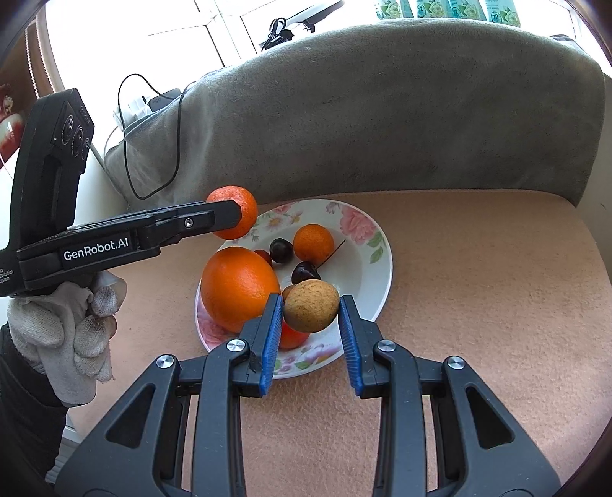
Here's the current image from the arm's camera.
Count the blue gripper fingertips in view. Two blue fingertips
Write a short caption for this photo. A gripper holds a round brown fruit over a floral plate of fruit while another gripper holds an orange one.
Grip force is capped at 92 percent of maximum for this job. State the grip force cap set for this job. The grip force cap is 92 percent of maximum.
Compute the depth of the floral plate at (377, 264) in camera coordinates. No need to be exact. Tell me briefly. It's roughly 17 cm from the lens.
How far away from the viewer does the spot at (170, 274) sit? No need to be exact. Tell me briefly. Close to 30 cm.
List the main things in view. Two grippers, a gloved hand, a floral plate, assorted fruit, a grey cloth, black cables
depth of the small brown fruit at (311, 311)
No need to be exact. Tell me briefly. That's 11 cm.
